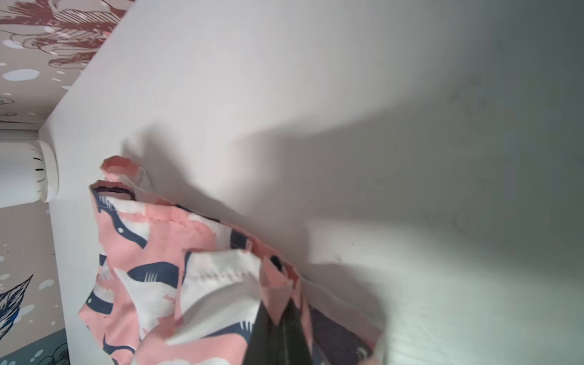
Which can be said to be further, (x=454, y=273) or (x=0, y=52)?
(x=0, y=52)

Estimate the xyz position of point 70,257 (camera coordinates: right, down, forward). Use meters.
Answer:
(-0.411, 0.129, 0.422)

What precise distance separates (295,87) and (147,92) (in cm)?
16.9

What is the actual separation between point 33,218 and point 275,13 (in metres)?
0.711

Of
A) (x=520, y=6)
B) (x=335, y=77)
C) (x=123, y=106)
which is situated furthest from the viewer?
(x=123, y=106)

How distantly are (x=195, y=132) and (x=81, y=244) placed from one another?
0.363m

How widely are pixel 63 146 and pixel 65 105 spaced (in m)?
0.069

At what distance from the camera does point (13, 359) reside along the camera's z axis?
0.495m

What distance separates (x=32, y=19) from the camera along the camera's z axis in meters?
0.237

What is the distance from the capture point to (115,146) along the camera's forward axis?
10.70 inches

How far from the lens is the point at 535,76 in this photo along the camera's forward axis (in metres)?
0.084

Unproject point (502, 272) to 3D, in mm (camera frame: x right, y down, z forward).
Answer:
(75, 30, 94)

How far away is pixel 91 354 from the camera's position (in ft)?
1.311

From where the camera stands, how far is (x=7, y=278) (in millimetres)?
485

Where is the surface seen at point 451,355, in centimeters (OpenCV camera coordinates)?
(6.4, 6.5, 10.6)

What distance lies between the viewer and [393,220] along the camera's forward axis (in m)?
0.112

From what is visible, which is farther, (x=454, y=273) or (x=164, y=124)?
(x=164, y=124)

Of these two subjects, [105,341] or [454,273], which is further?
[105,341]

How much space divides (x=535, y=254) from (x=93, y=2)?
0.378 m

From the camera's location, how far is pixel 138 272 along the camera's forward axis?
0.587 feet

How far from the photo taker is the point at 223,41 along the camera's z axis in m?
0.159

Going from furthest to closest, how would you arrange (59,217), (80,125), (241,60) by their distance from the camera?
1. (59,217)
2. (80,125)
3. (241,60)

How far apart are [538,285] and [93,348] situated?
561 millimetres
